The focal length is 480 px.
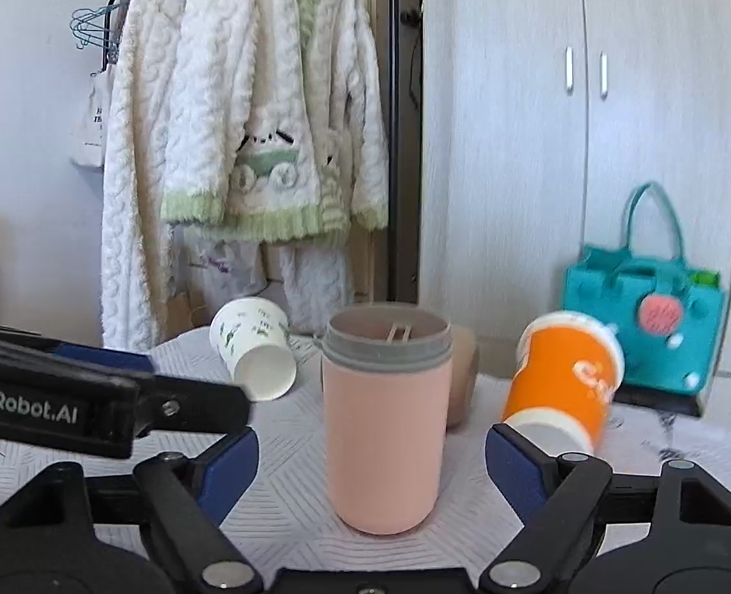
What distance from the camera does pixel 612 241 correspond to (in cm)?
89.4

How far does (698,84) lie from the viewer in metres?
0.738

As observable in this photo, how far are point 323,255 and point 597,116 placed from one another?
2.245 feet

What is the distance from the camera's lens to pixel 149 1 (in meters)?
0.820

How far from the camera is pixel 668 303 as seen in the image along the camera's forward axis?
679mm

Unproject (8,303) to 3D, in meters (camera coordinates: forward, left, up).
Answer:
(1.119, 1.022, -0.001)

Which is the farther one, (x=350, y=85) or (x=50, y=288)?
(x=50, y=288)

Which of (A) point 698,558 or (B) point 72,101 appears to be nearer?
(A) point 698,558

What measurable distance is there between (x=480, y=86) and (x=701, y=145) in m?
0.478

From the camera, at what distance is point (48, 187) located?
1.188 metres

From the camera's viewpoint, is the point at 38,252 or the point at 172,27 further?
the point at 38,252

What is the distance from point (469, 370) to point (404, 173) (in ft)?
2.867

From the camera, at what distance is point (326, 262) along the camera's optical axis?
1141mm

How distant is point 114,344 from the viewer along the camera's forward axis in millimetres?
935

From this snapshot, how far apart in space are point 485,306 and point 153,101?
837mm

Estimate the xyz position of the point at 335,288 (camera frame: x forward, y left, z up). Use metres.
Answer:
(1.164, 0.072, 0.020)

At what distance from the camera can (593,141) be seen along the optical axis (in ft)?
2.835

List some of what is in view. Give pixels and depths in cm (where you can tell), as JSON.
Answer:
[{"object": "pale wooden wardrobe", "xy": [657, 99], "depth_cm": 78.6}, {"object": "orange paper cup", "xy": [566, 380], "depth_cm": 28.2}, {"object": "counter", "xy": [691, 451]}]
